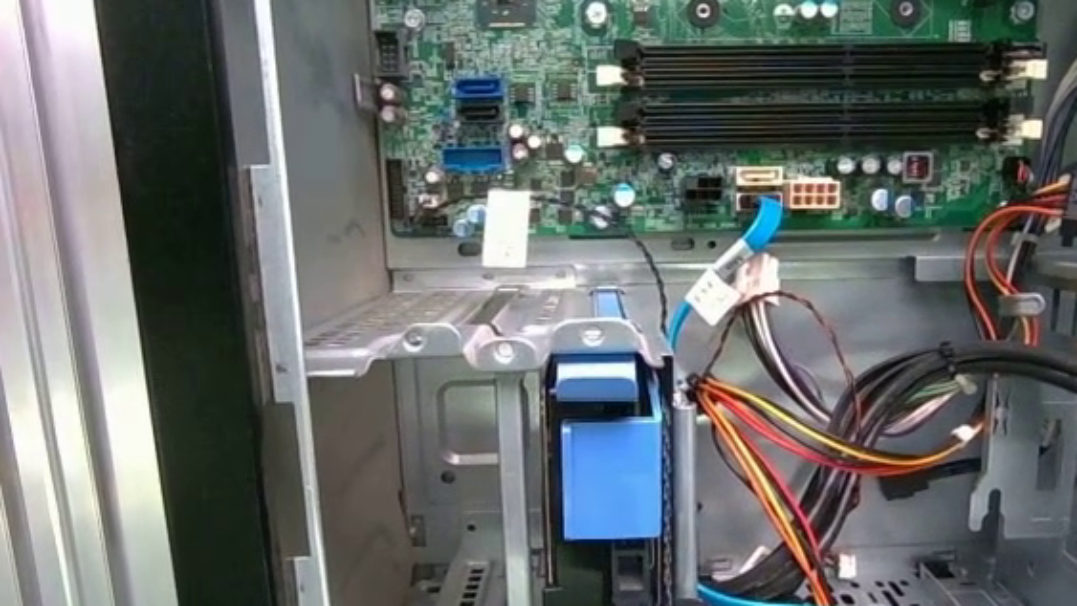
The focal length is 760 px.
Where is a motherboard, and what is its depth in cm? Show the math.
Pixel: (647, 50)
Edge pixels: (375, 55), (1037, 55)
Size in pixels = 1037 - 375 = 662 px
Actual size: about 24.2 cm
Distance = focal length * actual size / size in pixels = 760 * 24.2 / 662 = 27.8 cm
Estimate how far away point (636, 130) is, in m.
0.278
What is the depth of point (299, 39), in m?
0.219
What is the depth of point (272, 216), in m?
0.142
